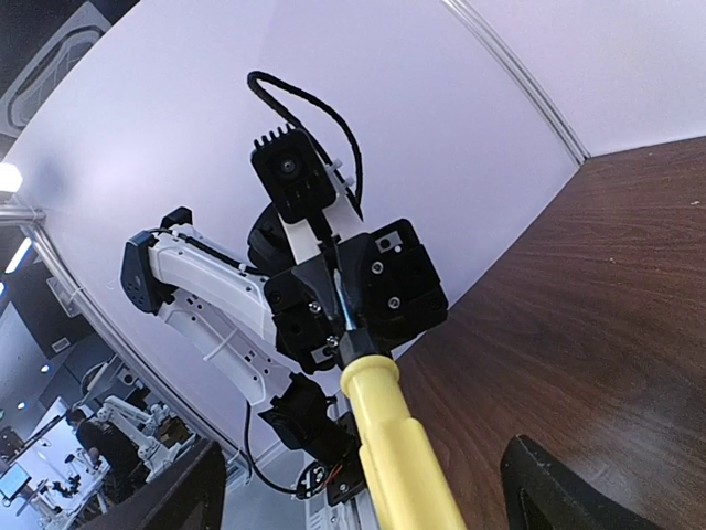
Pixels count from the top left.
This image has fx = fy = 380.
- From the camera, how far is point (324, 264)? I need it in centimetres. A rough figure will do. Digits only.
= 19
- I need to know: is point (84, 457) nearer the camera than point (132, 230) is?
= No
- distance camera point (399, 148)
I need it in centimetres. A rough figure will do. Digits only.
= 71
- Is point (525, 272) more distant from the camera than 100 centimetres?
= No
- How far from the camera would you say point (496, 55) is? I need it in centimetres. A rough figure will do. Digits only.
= 72
